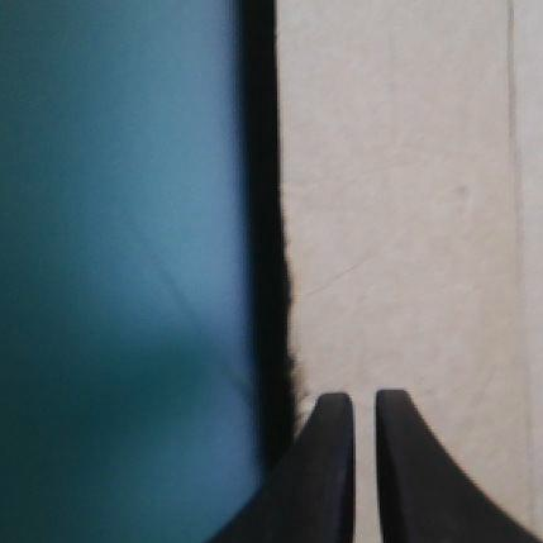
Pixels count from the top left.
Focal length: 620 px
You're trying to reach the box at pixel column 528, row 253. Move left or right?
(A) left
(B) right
(B)
